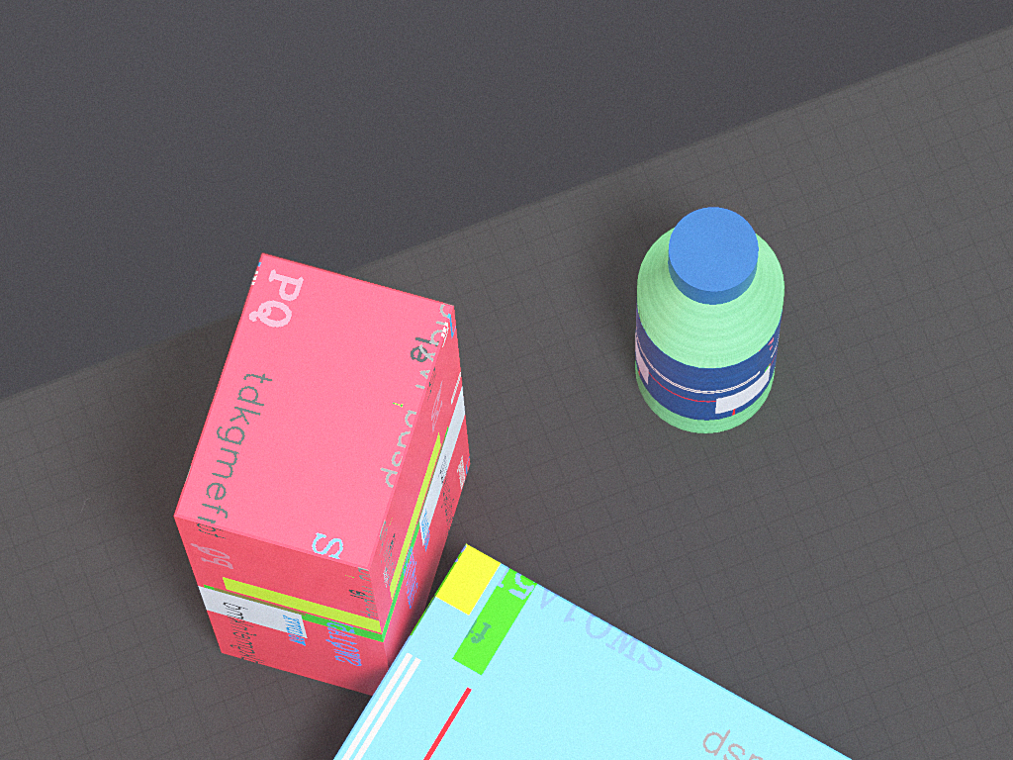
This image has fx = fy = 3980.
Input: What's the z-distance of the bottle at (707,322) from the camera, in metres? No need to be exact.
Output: 1.3
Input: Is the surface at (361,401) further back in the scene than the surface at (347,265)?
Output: no
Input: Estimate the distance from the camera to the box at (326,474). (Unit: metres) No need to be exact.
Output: 1.3
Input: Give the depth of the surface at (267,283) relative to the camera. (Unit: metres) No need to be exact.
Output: 1.3
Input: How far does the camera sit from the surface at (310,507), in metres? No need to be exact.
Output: 1.2
